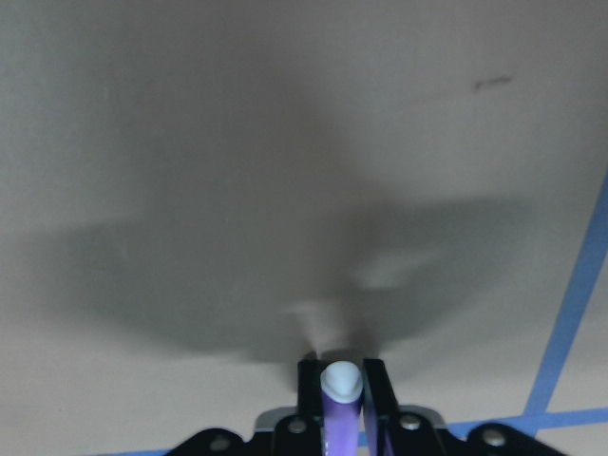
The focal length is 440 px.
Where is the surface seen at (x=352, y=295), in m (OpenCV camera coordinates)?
(0.015, 0.021, 0.142)

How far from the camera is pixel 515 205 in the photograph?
132 mm

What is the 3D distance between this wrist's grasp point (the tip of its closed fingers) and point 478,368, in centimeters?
5.2

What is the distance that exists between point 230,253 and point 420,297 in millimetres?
64

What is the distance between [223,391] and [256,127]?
9.7cm

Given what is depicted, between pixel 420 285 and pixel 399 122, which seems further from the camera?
pixel 420 285

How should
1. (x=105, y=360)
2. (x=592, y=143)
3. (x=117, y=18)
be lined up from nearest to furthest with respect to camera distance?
(x=117, y=18) < (x=592, y=143) < (x=105, y=360)

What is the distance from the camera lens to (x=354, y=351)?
15.4cm

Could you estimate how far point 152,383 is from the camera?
6.01 inches

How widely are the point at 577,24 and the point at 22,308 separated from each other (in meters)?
0.171

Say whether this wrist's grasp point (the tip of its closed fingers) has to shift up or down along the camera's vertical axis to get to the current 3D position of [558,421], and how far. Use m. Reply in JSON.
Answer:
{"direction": "down", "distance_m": 0.024}

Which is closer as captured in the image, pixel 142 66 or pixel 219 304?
pixel 142 66

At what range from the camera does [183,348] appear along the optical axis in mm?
146

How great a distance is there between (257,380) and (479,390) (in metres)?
0.086

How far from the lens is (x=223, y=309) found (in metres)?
0.140

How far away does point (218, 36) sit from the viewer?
4.01 inches

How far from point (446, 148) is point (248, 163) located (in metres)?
0.054

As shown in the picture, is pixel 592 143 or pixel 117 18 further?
pixel 592 143

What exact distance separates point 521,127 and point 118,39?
0.104 meters

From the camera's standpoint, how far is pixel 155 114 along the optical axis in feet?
0.357

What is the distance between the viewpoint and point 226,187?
0.120 m

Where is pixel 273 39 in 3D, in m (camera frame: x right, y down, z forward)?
(-0.008, -0.045, 0.103)

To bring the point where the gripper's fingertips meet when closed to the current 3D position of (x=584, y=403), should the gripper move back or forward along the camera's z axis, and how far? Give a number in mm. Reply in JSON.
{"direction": "forward", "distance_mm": 21}

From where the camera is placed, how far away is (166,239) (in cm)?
12.6

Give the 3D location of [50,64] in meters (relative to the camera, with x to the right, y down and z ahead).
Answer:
(-0.059, -0.038, 0.101)

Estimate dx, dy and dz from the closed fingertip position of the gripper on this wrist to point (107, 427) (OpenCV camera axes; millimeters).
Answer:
(-85, 15, 1)

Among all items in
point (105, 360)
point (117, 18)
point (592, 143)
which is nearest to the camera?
point (117, 18)
